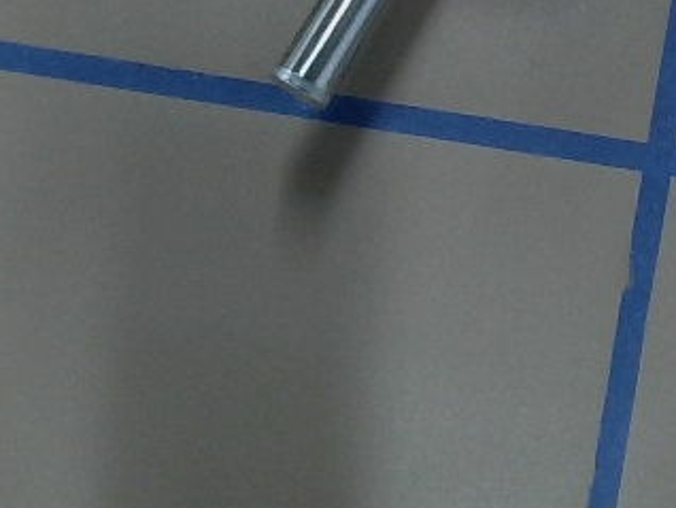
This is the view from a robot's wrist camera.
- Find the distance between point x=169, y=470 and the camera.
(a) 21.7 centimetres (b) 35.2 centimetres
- (b) 35.2 centimetres
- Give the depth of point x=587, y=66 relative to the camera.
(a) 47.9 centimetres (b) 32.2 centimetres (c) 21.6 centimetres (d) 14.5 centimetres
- (b) 32.2 centimetres
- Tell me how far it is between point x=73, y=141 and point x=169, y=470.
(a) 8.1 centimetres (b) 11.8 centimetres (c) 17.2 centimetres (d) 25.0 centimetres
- (b) 11.8 centimetres
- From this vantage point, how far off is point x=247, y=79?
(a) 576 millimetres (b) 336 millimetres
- (b) 336 millimetres
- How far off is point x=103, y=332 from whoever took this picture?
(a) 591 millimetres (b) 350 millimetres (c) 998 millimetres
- (b) 350 millimetres
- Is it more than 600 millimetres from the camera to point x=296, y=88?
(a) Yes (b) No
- (b) No
